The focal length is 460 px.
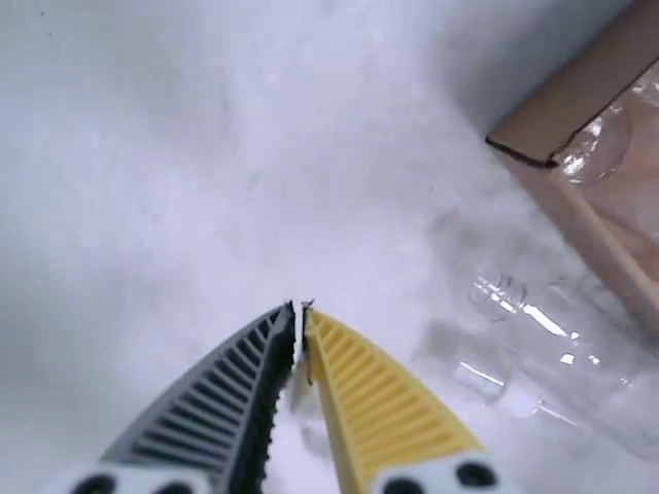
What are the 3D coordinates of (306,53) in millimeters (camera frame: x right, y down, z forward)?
(-9, -72, 169)

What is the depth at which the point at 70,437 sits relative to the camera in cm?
23.3

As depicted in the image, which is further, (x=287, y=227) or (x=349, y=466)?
(x=287, y=227)

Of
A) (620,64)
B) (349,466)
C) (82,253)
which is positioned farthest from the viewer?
(82,253)

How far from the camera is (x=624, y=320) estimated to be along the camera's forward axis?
0.21m

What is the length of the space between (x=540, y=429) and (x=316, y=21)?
0.21 metres

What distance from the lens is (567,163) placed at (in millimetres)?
179

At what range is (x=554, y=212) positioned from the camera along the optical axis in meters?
0.17

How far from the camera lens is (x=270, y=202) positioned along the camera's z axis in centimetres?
18.9

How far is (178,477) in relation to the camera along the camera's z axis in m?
0.07

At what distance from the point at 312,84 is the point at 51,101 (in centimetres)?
9.7

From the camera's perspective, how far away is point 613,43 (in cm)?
15.6

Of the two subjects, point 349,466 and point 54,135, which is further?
point 54,135

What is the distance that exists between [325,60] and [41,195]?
4.90 inches

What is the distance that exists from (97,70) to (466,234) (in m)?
0.15

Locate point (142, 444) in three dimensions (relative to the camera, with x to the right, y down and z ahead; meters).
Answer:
(-0.033, 0.034, 0.082)

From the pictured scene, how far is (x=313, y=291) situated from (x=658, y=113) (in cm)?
15.2

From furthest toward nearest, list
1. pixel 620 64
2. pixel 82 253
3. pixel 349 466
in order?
1. pixel 82 253
2. pixel 620 64
3. pixel 349 466

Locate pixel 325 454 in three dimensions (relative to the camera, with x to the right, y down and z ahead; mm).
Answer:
(-2, 102, 235)

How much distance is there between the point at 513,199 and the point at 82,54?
172 mm

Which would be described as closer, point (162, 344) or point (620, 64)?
point (620, 64)

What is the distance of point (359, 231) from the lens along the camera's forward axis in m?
0.19

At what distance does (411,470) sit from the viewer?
0.08 metres
